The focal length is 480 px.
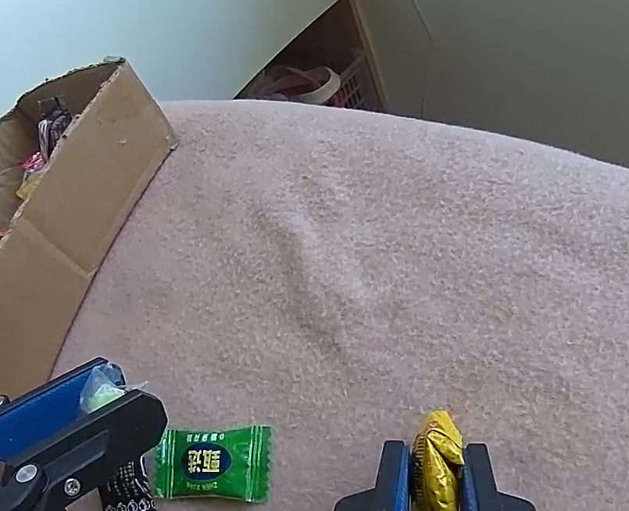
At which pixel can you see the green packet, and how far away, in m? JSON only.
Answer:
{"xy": [215, 464], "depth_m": 0.149}

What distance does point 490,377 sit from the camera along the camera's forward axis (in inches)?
5.33

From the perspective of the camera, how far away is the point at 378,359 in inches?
6.02

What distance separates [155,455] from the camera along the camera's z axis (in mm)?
162

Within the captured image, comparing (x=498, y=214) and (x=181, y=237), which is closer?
(x=498, y=214)

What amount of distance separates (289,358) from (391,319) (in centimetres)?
3.8

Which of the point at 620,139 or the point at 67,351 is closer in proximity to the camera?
the point at 67,351

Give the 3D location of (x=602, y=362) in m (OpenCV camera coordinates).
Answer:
(0.086, 0.031, 0.124)

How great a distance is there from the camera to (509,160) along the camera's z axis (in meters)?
0.18

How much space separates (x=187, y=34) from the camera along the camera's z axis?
468mm

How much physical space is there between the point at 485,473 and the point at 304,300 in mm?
97

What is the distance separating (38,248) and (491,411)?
0.20m

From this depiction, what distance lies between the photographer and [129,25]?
0.41 metres

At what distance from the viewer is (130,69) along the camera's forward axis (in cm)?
23.6

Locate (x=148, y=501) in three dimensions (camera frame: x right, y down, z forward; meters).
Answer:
(-0.066, 0.086, 0.155)

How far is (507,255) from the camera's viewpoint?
0.16 m

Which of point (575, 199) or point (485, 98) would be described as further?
point (485, 98)

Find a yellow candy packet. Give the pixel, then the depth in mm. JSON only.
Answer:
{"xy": [437, 484], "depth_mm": 101}

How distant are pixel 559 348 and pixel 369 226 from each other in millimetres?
86
